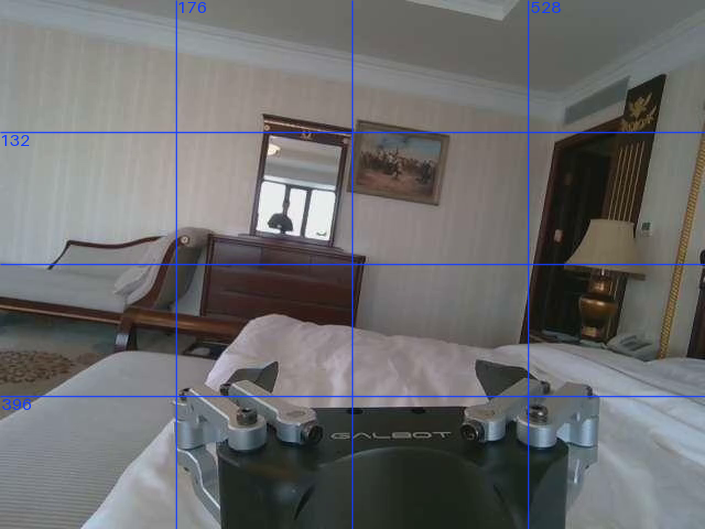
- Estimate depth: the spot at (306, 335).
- 1.52 m
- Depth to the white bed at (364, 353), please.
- 1.35 m
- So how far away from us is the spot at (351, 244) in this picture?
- 3.75 m
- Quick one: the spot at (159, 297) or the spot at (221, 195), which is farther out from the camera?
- the spot at (221, 195)
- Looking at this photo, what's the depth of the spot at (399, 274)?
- 3.81 m
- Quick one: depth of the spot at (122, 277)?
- 3.03 m
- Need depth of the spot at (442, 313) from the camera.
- 3.87 m
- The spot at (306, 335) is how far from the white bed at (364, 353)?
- 0.26 m
